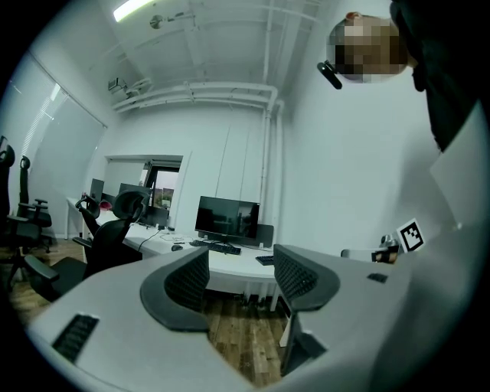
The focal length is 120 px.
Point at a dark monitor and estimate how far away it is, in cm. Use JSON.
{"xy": [233, 218], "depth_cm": 111.0}
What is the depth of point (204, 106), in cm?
170.2
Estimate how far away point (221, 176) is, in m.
1.444
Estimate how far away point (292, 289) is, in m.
0.065
